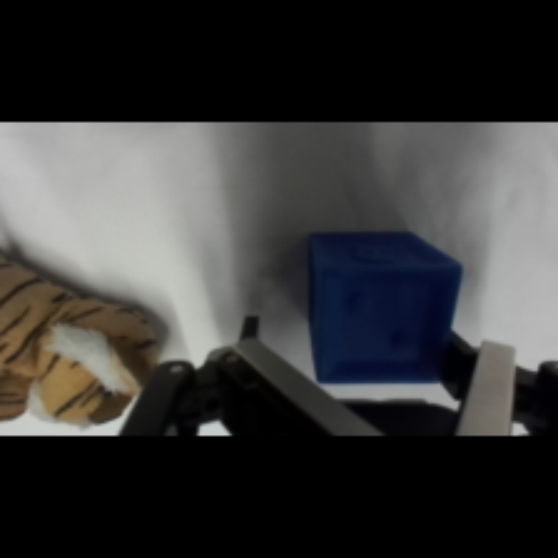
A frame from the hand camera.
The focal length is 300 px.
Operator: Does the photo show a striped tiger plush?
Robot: yep
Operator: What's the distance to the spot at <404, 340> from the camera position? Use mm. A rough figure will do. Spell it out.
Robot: one hundred twenty-one millimetres
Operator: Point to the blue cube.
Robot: <382, 302>
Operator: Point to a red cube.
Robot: no red cube in this image
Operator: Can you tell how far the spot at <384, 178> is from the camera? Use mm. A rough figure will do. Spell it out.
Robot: one hundred forty-five millimetres
